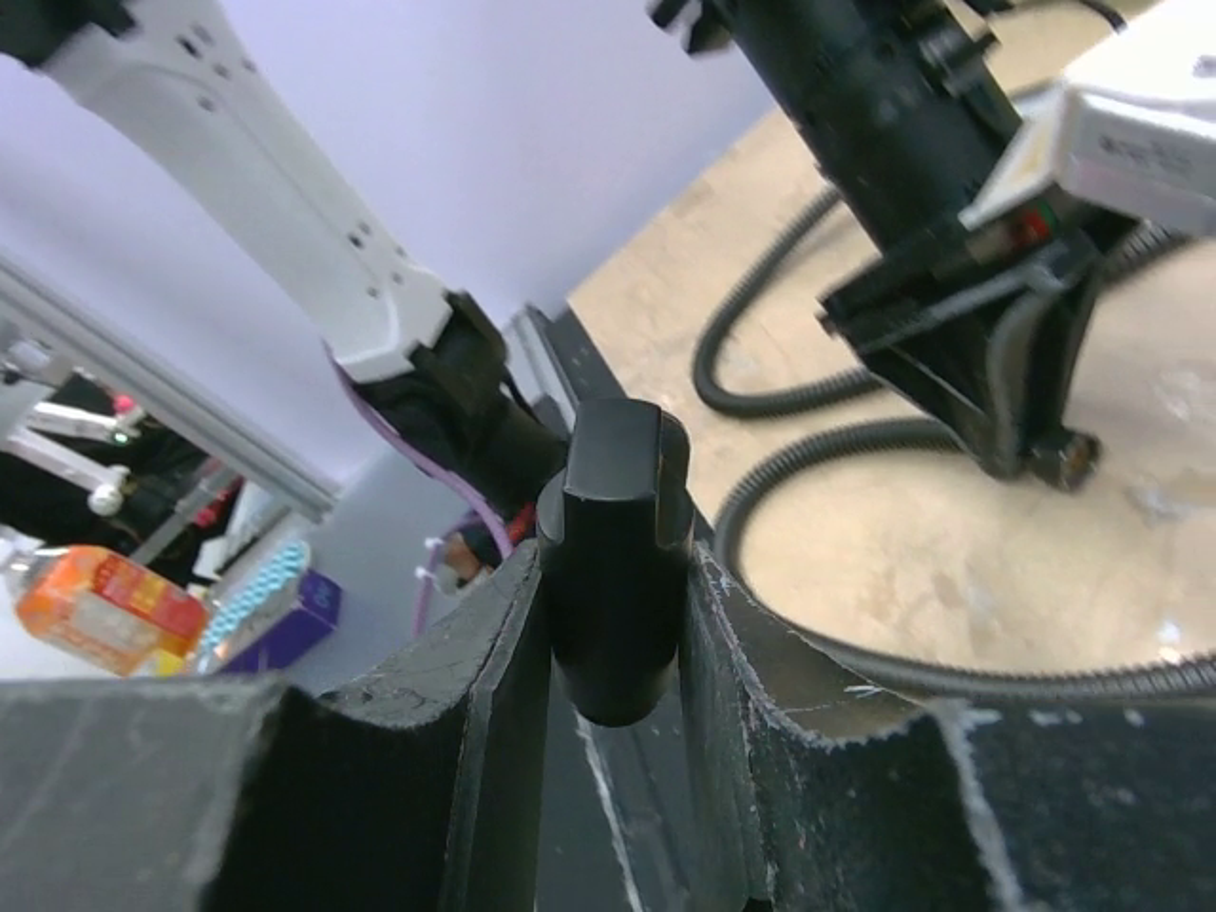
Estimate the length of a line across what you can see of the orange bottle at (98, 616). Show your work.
Physical span ~ 10.0 cm
Edge pixels: (80, 657), (126, 559)
Span in the image = sqrt((126 - 80)**2 + (657 - 559)**2) = 108 px
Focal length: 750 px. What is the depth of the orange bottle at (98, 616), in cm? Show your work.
Distance from the camera = focal length * physical span / span in the image = 750 * 10.0 / 108 = 69.4 cm
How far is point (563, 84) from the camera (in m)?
0.667
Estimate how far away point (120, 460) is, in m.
1.364
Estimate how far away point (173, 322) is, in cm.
67.7
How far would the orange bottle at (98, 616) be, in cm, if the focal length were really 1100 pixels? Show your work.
Distance from the camera = focal length * physical span / span in the image = 1100 * 10.0 / 108 = 101.9 cm
